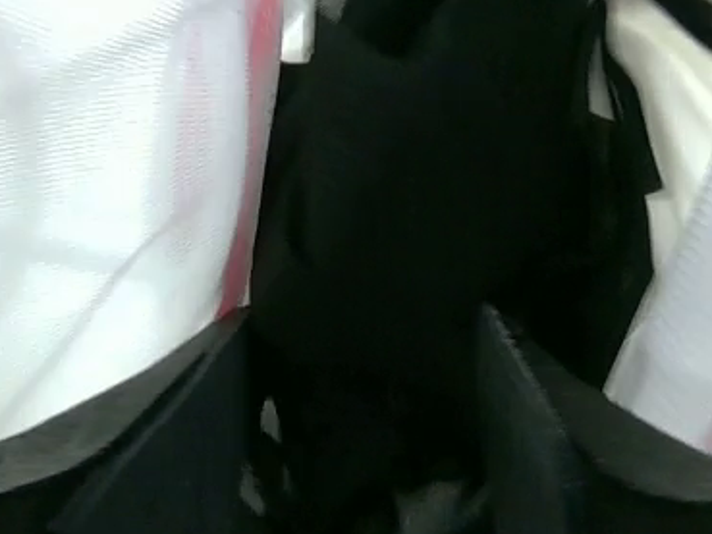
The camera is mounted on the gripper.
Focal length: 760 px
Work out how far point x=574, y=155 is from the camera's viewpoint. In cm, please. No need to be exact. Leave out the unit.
17
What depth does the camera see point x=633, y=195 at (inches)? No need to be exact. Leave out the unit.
7
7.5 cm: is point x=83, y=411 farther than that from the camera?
Yes.
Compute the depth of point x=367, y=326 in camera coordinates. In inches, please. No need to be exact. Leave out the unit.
6
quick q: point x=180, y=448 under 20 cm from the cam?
Yes.
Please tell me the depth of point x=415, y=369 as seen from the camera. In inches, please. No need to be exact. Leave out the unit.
6
